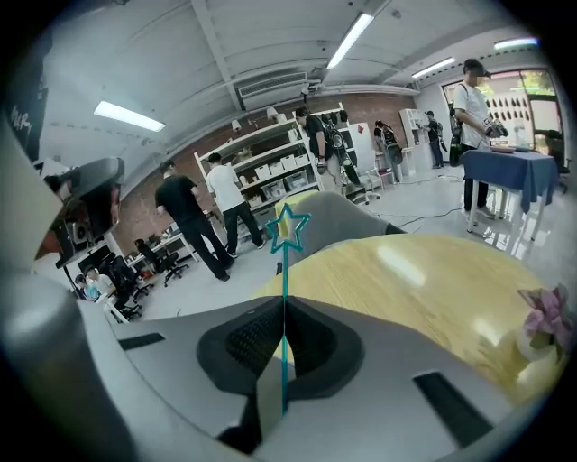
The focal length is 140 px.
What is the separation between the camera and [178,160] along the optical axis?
2.628 metres

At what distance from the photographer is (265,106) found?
2434 millimetres

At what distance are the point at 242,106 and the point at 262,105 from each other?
0.440 metres

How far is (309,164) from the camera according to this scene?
256.7 cm

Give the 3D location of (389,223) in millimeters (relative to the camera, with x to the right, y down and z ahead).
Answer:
(411, -24, 476)

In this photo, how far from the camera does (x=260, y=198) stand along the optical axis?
2.579 meters

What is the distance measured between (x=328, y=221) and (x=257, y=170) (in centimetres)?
220.5

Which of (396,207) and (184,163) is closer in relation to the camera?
(396,207)

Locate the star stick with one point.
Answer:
(284, 270)

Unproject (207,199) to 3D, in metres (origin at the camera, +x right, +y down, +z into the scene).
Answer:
(-1.973, -0.731, 3.072)

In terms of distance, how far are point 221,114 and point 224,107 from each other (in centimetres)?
23.6

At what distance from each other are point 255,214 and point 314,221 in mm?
2182

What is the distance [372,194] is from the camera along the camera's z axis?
95.39 inches

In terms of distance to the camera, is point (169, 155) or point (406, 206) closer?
point (406, 206)

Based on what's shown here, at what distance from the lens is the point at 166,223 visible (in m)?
3.079

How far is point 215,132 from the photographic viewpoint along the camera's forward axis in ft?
8.422

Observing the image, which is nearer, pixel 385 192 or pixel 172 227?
pixel 385 192

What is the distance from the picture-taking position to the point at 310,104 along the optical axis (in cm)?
258.3
